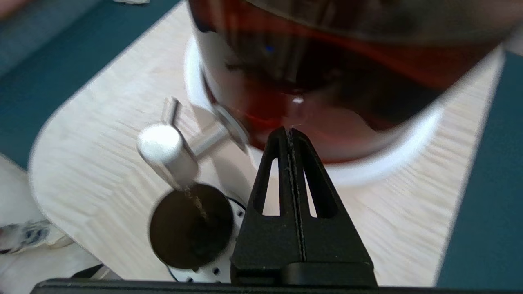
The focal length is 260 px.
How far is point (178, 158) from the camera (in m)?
0.143
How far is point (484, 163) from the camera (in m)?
0.726
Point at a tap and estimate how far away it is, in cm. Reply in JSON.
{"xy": [167, 157], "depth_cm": 13.8}
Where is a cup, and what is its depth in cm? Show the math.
Location: (190, 226)
Endpoints: (149, 221), (233, 231)
Apparent span = √((233 − 149)² + (231 − 221)²) = 85 px
Physical span ≈ 7.5 cm
Depth = focal length × physical span / apparent span = 260 × 7.5 / 85 = 22.9 cm
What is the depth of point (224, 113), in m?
0.174
